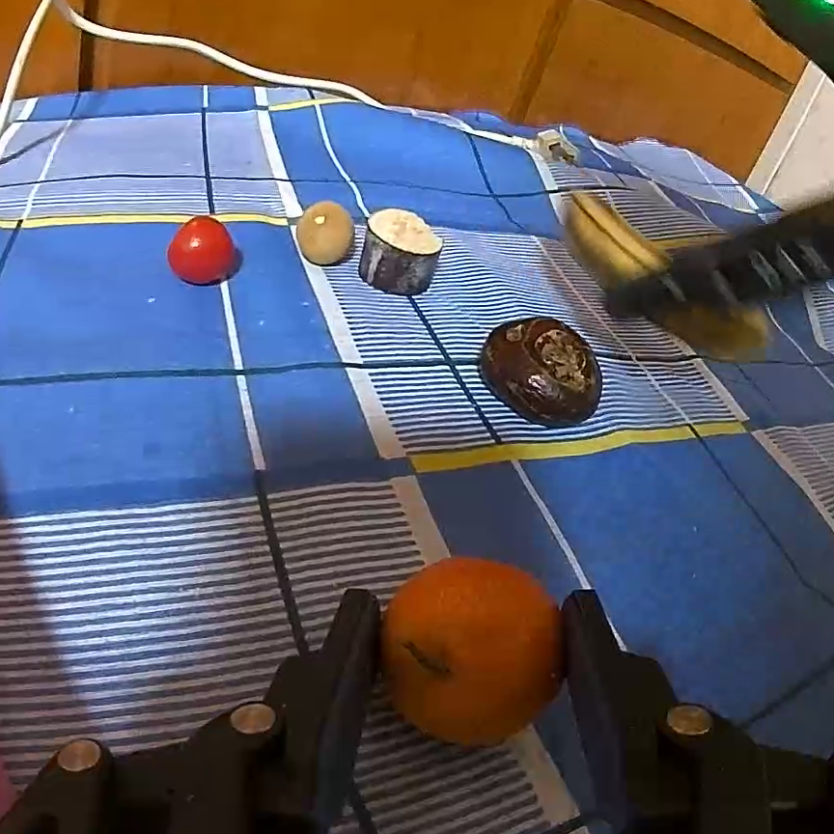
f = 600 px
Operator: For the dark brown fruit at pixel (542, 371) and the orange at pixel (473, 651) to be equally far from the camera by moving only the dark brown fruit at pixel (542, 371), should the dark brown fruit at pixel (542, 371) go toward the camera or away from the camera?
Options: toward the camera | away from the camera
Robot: toward the camera
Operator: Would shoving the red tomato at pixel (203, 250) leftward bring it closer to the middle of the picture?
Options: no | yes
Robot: no
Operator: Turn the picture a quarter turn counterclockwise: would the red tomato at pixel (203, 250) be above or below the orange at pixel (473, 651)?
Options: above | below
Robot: below
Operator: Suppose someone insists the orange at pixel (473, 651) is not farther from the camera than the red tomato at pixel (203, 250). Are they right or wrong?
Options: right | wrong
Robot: right
